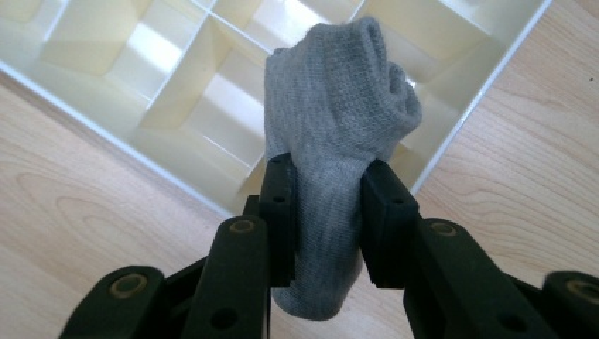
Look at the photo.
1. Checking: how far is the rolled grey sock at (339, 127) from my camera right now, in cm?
8.0 cm.
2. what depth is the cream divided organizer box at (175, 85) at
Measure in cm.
15.4 cm.
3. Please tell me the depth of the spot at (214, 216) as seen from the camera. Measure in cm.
19.8 cm.
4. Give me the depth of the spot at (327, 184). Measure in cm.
8.4 cm.
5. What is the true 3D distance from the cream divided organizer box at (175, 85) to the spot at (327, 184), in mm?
109 mm.
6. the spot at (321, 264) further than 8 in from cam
No.
